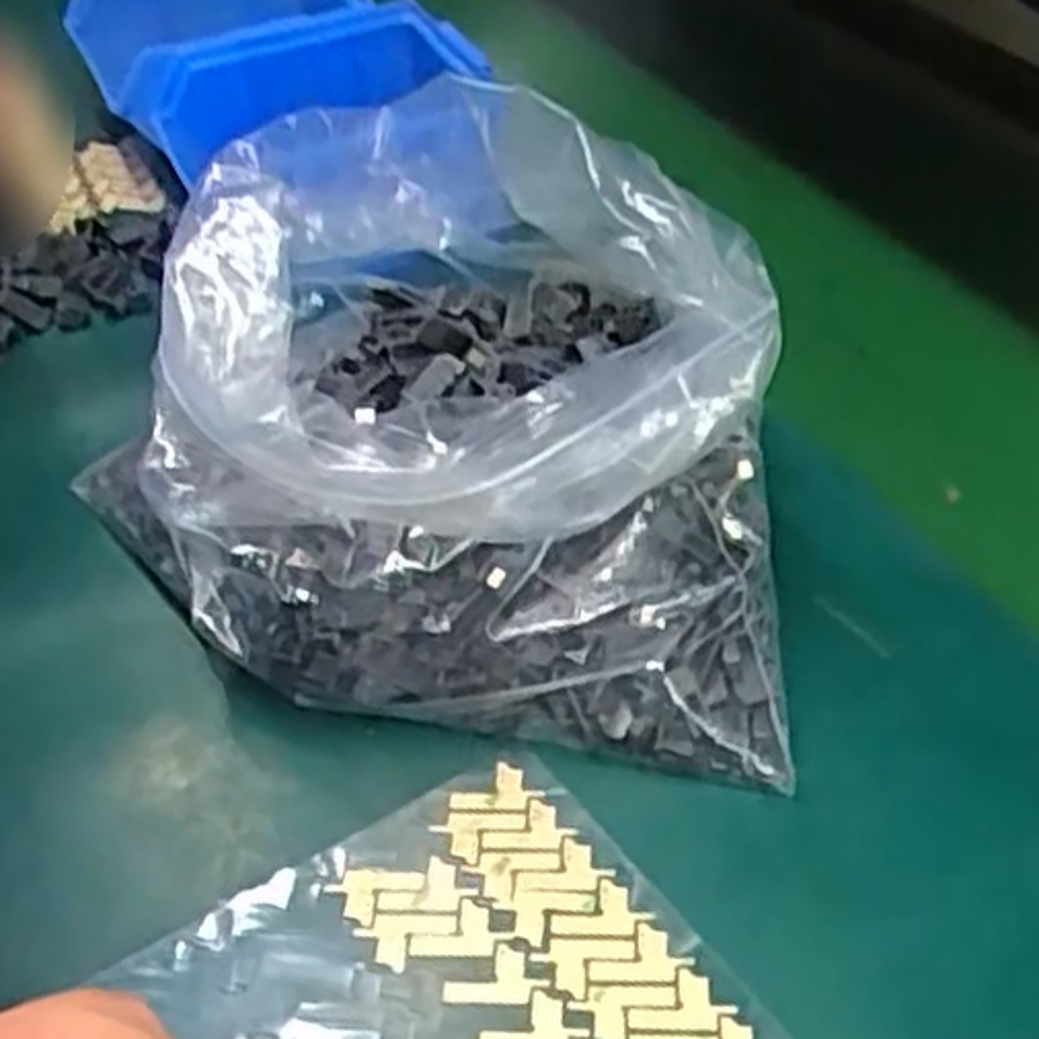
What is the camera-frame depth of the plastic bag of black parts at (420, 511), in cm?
41.6
